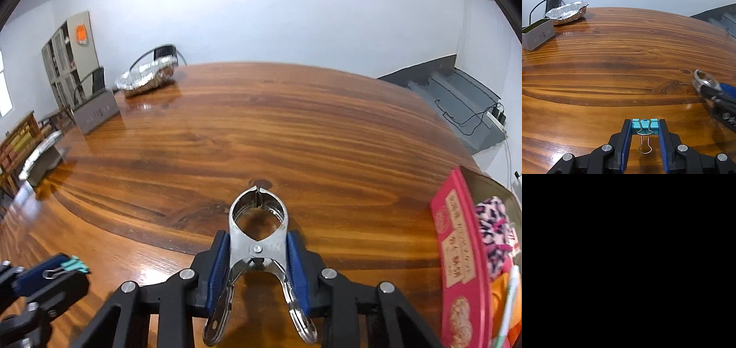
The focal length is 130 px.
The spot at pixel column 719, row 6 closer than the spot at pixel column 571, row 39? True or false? False
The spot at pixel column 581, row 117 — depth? The depth of the spot at pixel column 581, row 117 is 17.1 cm.
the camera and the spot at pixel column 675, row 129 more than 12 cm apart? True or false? True
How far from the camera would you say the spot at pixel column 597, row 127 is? The distance from the camera to the spot at pixel column 597, row 127 is 16.3 cm.
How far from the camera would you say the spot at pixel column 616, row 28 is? In camera coordinates, the spot at pixel column 616, row 28 has a depth of 38.1 cm.
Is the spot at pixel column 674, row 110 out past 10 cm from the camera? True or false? True
